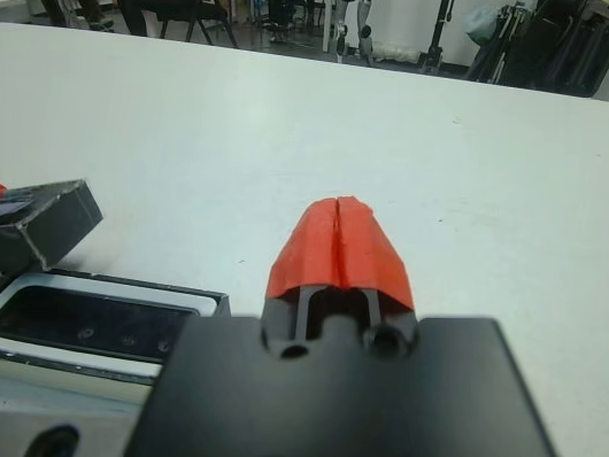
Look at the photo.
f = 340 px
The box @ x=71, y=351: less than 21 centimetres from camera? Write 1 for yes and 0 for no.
1
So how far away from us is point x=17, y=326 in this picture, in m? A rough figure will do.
0.15 metres, roughly.
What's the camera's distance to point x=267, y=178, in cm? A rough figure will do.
Point x=267, y=178 sits about 29 centimetres away.
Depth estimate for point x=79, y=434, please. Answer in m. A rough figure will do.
Its depth is about 0.14 metres.
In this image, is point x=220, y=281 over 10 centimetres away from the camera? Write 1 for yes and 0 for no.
1
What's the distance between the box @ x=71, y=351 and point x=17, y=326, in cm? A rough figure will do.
Approximately 3 centimetres.
